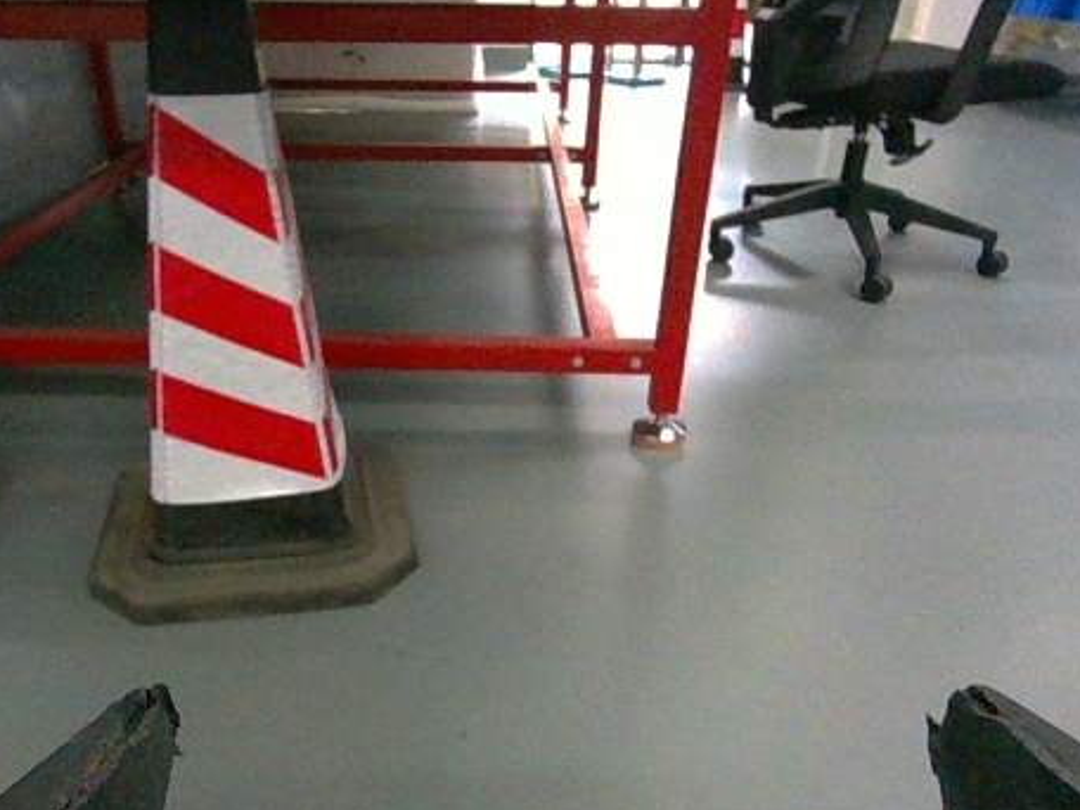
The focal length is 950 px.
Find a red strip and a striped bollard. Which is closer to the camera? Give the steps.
Red strip: at (193, 162), depth ≈ 90.9 cm
Striped bollard: at (254, 517), depth ≈ 106.1 cm
Depths: 90.9 < 106.1
Closer: red strip
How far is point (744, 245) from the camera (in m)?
2.294
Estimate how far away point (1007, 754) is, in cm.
8.7
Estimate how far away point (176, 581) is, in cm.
103.8
